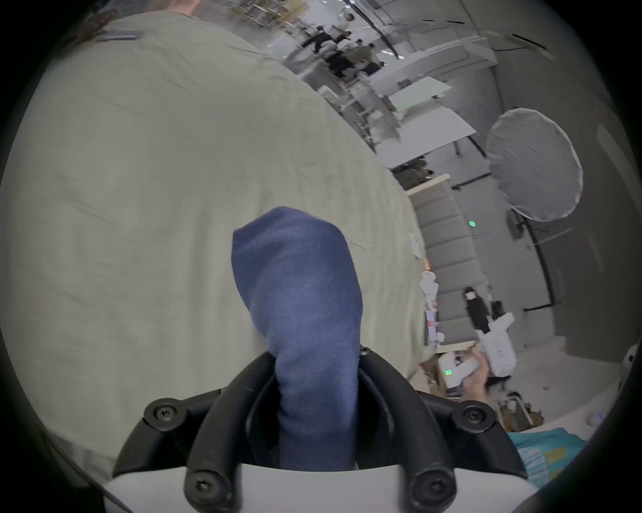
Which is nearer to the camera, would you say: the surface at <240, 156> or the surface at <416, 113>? The surface at <240, 156>
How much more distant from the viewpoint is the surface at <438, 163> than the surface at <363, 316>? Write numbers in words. Seven thousand fifty-five millimetres
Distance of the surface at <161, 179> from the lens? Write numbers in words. One hundred sixty-seven millimetres
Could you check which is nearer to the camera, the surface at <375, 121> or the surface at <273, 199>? The surface at <273, 199>
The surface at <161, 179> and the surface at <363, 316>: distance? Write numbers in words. Four hundred thirty-eight millimetres
